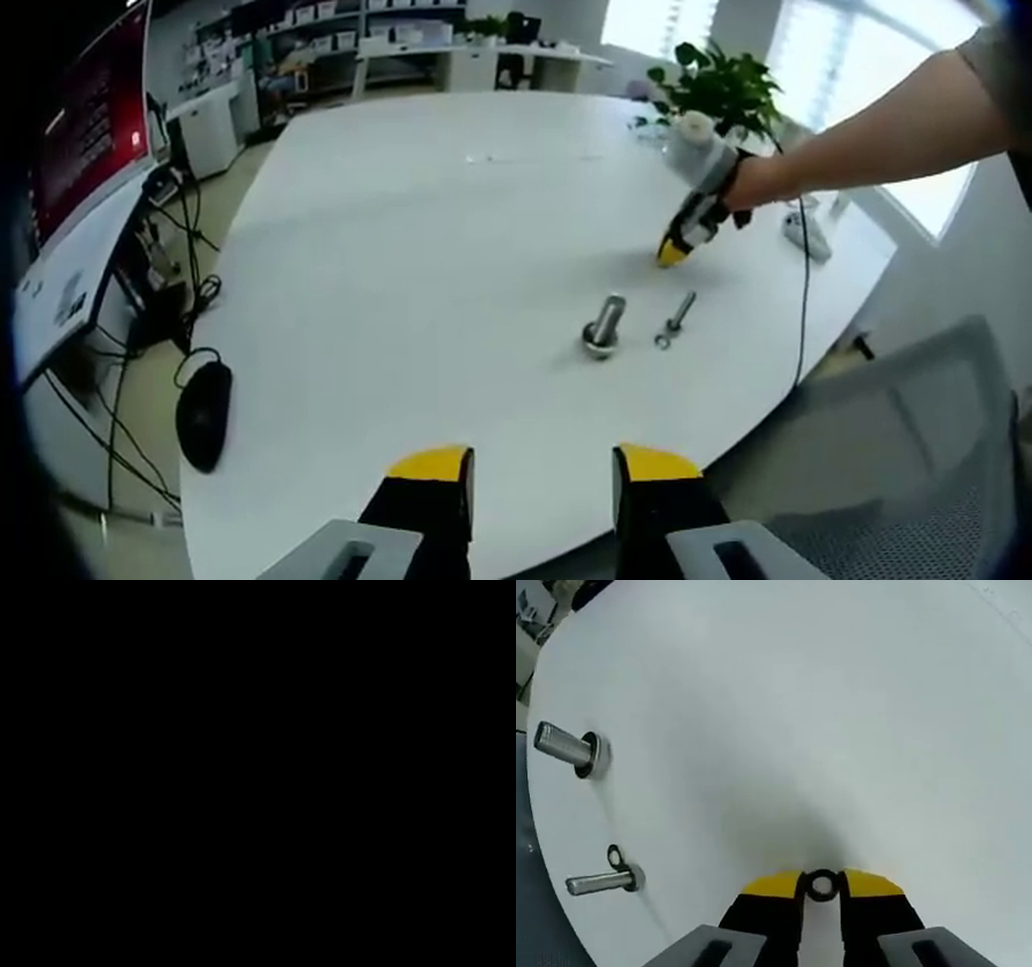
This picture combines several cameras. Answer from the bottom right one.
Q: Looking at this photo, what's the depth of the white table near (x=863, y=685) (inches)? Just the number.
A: 5.7
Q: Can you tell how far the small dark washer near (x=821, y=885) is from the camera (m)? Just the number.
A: 0.116
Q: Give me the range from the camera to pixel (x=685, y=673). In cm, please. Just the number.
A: 16.8
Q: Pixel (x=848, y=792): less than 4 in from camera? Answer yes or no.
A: No.
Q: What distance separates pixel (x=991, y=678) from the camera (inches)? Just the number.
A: 5.1
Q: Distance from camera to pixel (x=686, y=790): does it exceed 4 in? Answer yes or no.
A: Yes.
